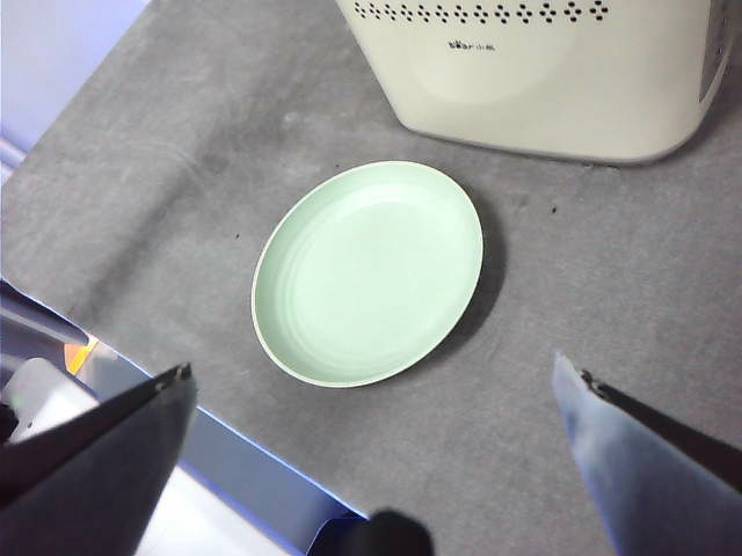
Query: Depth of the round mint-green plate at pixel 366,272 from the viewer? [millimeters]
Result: Around 426 millimeters
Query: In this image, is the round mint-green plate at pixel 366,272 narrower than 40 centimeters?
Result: Yes
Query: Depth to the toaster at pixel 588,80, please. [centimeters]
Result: Around 31 centimeters
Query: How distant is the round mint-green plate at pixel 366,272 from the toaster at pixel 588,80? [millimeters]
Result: Around 210 millimeters
